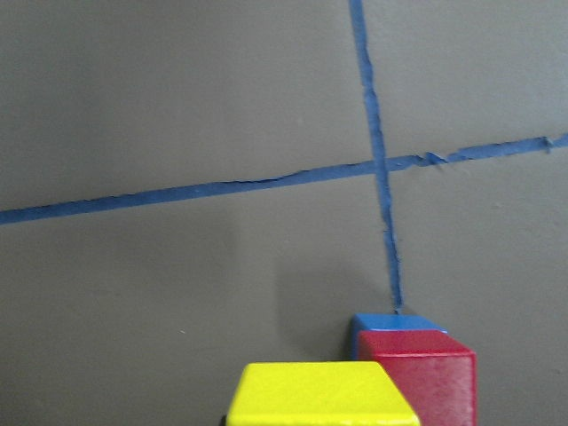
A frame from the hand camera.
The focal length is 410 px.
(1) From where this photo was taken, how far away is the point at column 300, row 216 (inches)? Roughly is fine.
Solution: About 12 in.
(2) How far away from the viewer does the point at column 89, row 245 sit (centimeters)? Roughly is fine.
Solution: About 30 cm.
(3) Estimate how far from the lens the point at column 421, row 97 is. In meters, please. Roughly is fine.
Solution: About 0.31 m.
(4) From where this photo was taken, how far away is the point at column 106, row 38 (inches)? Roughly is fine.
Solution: About 12 in.
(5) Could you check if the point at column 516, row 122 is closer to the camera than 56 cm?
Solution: Yes.
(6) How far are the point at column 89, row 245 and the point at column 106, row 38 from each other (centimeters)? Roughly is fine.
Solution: About 16 cm.
